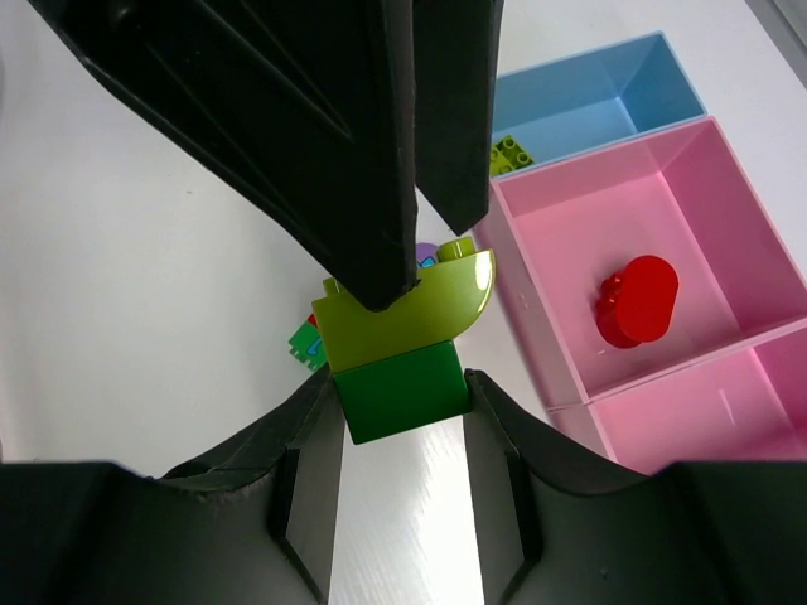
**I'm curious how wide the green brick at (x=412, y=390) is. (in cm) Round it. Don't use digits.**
two centimetres

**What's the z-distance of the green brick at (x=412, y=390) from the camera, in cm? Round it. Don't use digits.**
twelve centimetres

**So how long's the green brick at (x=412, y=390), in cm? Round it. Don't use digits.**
three centimetres

